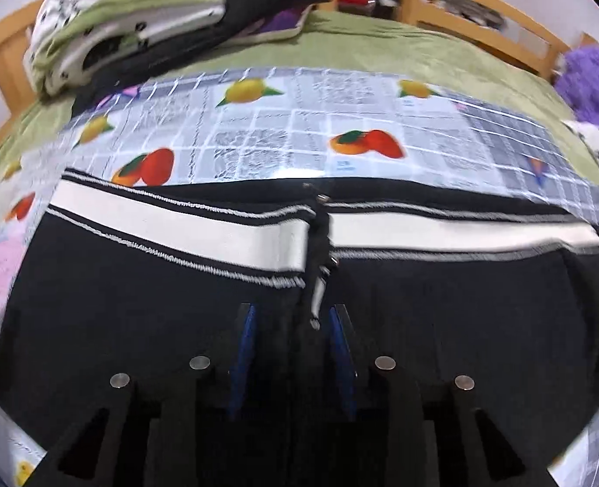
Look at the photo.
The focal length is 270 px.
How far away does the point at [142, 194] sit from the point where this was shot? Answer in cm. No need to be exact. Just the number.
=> 20
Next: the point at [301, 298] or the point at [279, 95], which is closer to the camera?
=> point at [301, 298]
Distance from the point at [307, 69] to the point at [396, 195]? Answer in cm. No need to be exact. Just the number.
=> 30
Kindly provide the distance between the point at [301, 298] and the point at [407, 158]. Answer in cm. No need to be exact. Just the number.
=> 20
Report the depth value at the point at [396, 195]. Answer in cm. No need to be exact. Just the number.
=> 21
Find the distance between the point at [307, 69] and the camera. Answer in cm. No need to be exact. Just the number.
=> 37
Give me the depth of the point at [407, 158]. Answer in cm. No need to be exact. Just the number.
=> 26
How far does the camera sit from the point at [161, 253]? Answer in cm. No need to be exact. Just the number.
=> 18
